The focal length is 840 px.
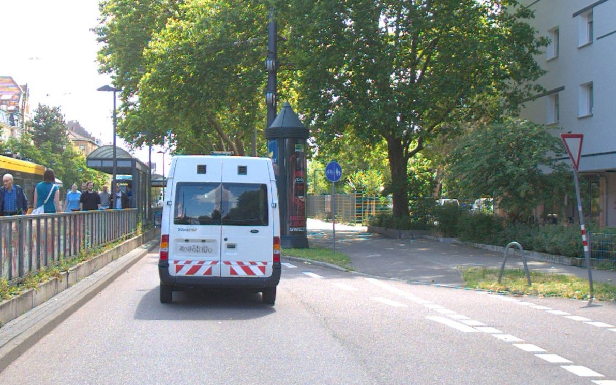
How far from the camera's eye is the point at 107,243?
20733 millimetres

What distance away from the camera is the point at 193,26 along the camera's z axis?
3831 cm

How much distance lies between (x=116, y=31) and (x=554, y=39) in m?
23.6

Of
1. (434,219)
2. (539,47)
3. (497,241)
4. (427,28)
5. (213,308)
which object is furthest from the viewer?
(434,219)

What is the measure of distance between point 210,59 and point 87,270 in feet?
86.2

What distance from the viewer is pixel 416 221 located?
37.0 meters

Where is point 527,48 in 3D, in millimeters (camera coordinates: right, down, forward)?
(8946, -5606, 34948)

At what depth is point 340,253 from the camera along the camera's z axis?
1121 inches

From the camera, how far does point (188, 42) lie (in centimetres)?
3785

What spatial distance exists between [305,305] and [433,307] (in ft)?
6.94

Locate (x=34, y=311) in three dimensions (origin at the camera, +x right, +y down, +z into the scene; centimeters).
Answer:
(-365, 152, 1094)

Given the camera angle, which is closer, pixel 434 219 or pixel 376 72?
pixel 376 72

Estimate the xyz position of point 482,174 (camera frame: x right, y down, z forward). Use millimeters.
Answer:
(5497, -540, 26875)

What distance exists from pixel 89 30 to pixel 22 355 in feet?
132

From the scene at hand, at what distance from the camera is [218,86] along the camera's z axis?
43072 millimetres

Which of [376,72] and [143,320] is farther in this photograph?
[376,72]

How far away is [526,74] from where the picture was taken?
34.2m

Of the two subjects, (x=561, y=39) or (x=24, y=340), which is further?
(x=561, y=39)

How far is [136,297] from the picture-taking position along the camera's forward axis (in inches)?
575

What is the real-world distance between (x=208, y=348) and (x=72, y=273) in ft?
18.7

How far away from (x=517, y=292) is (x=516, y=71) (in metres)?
18.1

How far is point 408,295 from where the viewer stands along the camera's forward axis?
16.0 meters

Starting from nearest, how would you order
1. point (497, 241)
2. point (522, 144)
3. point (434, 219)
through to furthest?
1. point (522, 144)
2. point (497, 241)
3. point (434, 219)
